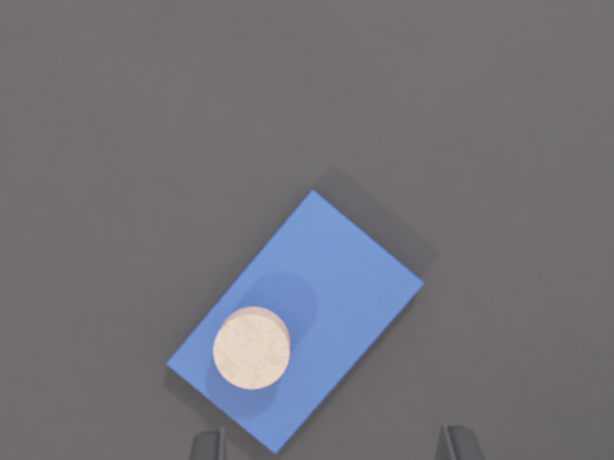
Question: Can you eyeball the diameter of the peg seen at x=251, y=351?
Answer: ~2.9 cm

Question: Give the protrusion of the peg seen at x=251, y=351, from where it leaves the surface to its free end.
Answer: ~1.3 cm

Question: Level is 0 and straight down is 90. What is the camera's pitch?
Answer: ~84°

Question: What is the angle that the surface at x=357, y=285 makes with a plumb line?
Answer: ~90°

